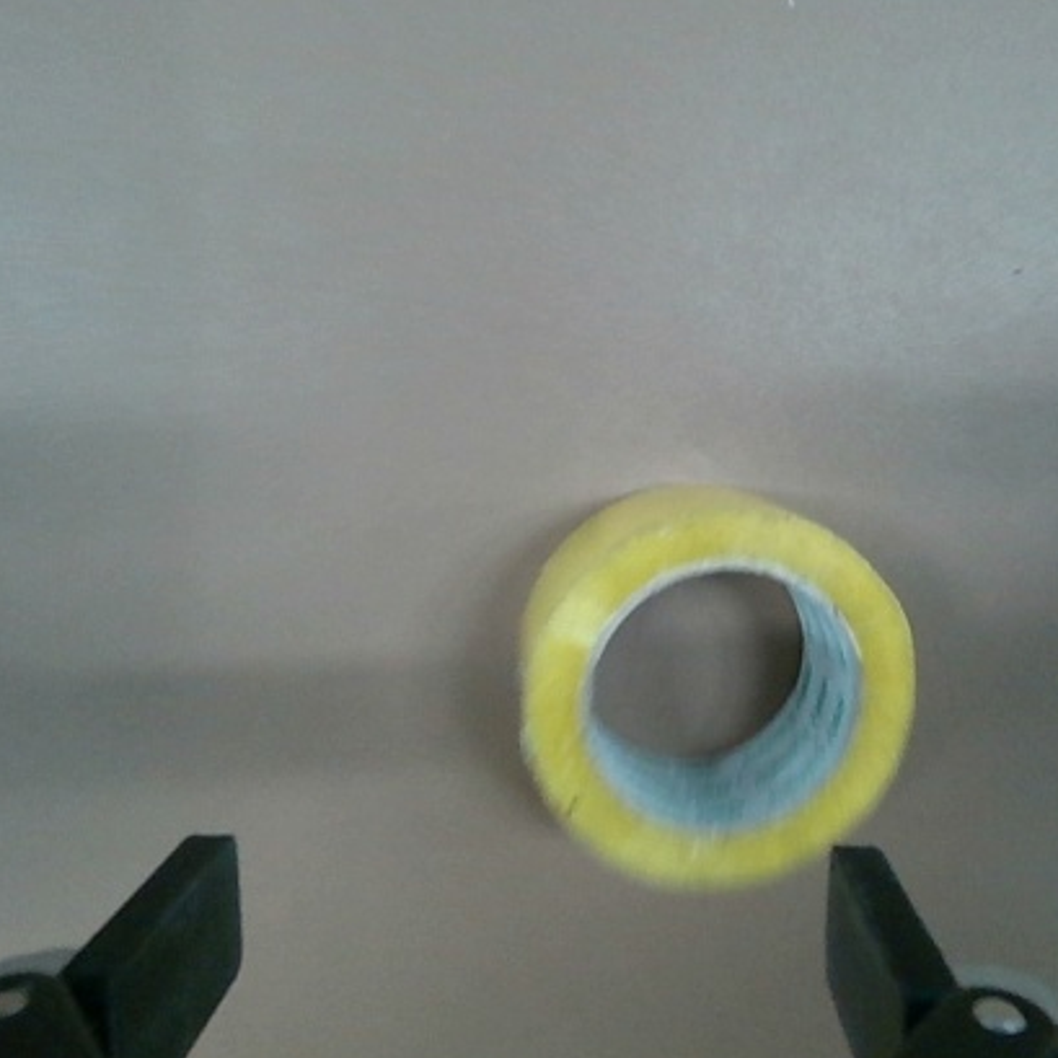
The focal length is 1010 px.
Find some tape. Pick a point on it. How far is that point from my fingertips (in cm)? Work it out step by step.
Where the fingertips would meet: at (534, 899), depth ≈ 16.4 cm
Tape: at (720, 821), depth ≈ 28.6 cm
Forward = object depth - fingertip depth = 28.6 - 16.4 = 12.2 cm
Right of the fingertips ≈ 4.5 cm
Down from the fingertips ≈ 2.4 cm
Straight-line distance = sqrt(forward^2 + right^2 + down^2) = sqrt(12.2^2 + 4.5^2 + 2.4^2) = 13.2 cm
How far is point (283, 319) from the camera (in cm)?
29.2
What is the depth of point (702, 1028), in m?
0.35
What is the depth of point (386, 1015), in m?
0.33
